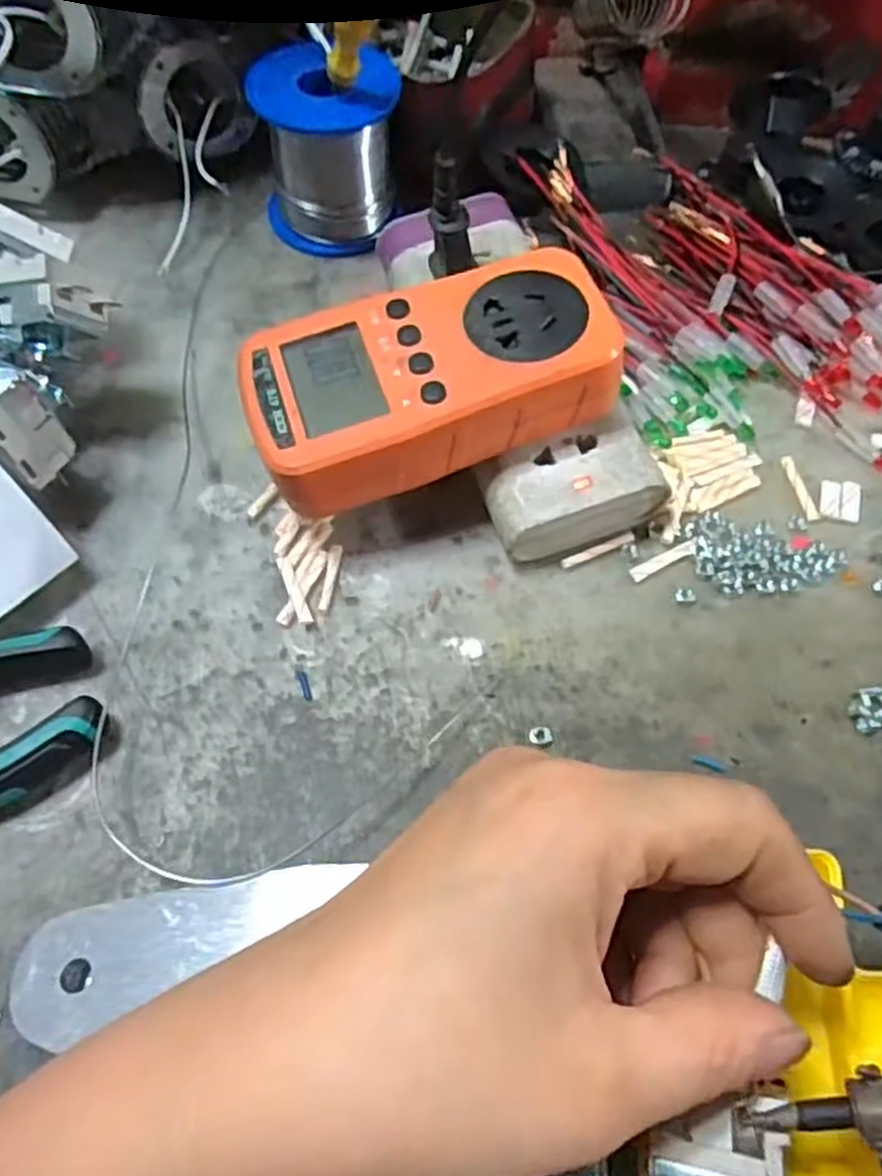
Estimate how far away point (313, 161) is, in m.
0.337
